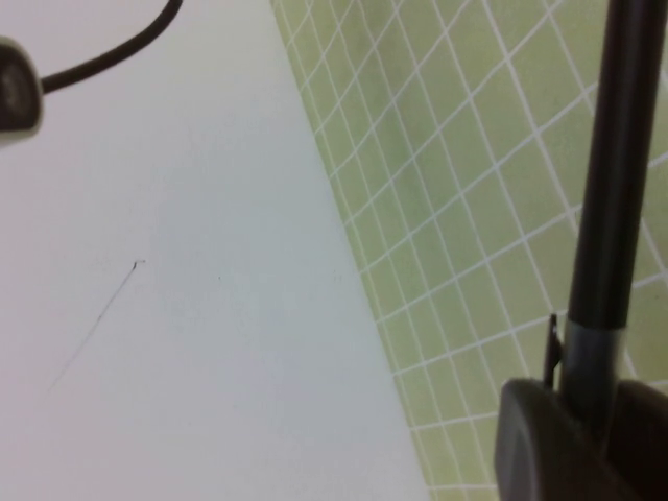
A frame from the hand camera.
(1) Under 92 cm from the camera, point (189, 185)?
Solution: Yep.
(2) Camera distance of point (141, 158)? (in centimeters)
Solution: 57.6 cm.
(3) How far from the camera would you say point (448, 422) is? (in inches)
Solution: 19.5 in.
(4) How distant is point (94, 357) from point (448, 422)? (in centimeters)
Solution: 27.9 cm.
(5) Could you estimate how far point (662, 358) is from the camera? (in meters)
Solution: 0.308 m.
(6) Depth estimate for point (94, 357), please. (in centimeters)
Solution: 49.5 cm.
